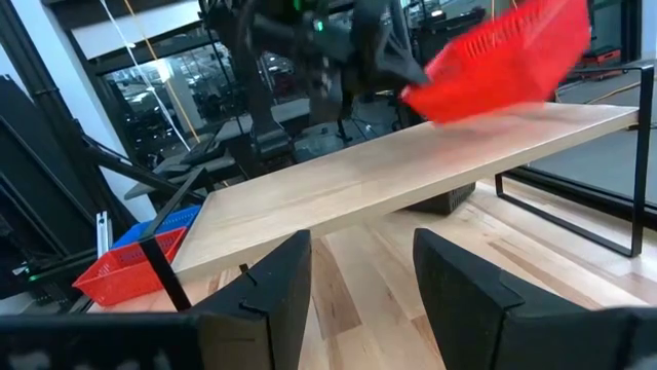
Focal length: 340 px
### how far left-right is the plank at pixel x=411, y=175 relative to the hand
Answer in inches.
right by 2.1

### Is the plank at pixel x=411, y=175 still farther away than 10 inches along the line the tool tip is pointing? Answer yes or no.
no

